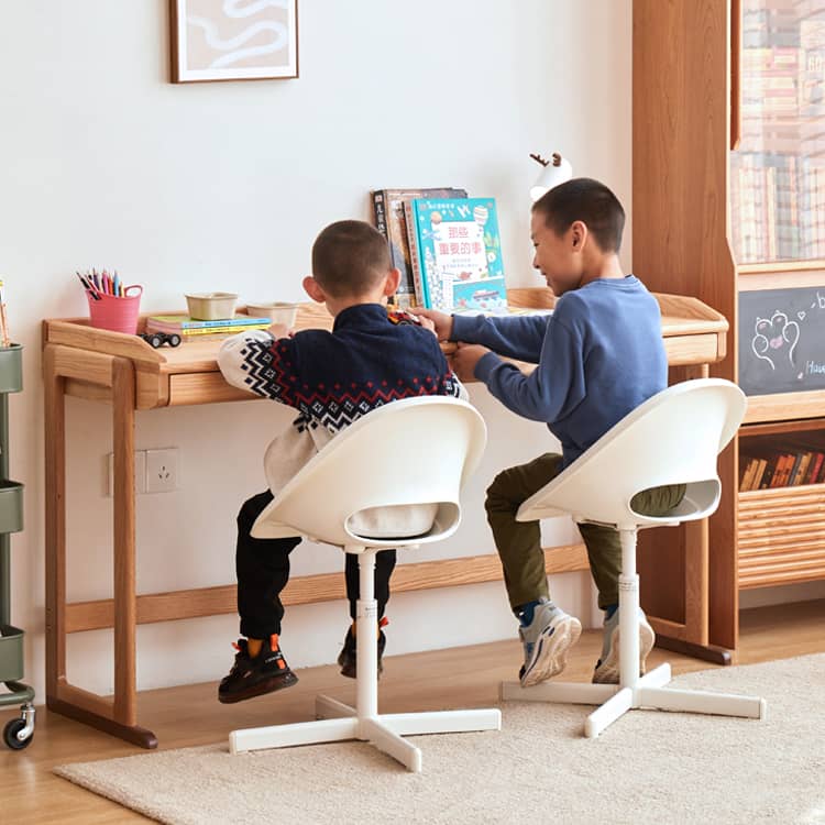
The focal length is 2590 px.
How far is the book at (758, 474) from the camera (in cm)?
622.0
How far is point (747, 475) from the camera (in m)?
6.201
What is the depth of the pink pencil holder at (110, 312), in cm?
508.3
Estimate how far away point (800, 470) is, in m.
6.275
